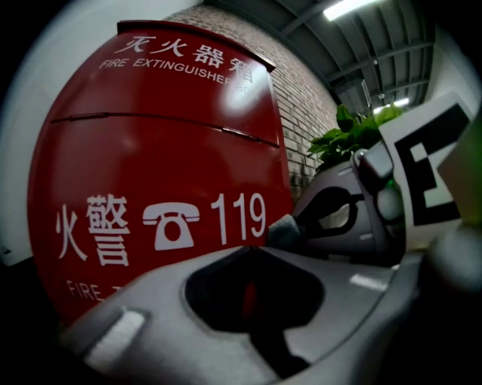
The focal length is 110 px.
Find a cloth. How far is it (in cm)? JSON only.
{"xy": [285, 232], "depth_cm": 12.2}
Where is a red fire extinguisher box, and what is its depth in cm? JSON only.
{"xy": [166, 143], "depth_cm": 8.5}
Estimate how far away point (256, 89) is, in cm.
15.2
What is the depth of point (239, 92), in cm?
13.2
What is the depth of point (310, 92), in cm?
88.2
